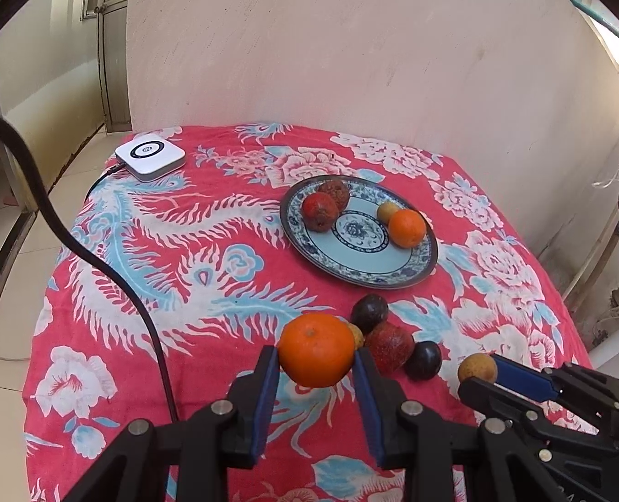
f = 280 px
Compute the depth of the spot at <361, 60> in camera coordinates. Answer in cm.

about 32.9 cm

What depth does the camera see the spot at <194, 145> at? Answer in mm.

about 317 mm

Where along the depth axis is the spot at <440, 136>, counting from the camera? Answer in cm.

about 44.4 cm

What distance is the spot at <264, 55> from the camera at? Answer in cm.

about 30.3 cm

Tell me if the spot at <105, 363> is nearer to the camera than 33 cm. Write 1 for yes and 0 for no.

1

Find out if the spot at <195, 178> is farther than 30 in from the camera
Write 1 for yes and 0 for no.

0

